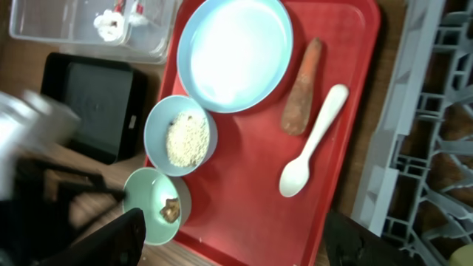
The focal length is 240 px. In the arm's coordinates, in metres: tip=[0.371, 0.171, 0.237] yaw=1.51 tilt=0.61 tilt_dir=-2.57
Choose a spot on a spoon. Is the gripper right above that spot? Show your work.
Spoon: at (310, 151)
Where the gripper would land: (303, 169)
Gap right in the image ~ 0.009 m
Gap up in the image ~ 0.024 m
Image right, in the arm's axes = (cos(yaw), sin(yaw)) = (cos(1.51), sin(1.51)) = (0.061, 0.998)
Image up, in the arm's axes = (-sin(yaw), cos(yaw)) = (-0.998, 0.061)
Move = gap right * image right + gap up * image up = 0.009 * (0.061, 0.998) + 0.024 * (-0.998, 0.061) = (-0.023, 0.010) m
New position = tip + move = (0.371, 0.171) + (-0.023, 0.010) = (0.348, 0.181) m
Distance to move = sqrt((-0.023)**2 + 0.010**2) = 0.025 m
Lined up (within 0.02 m)? 0.025 >= 0.02, so no
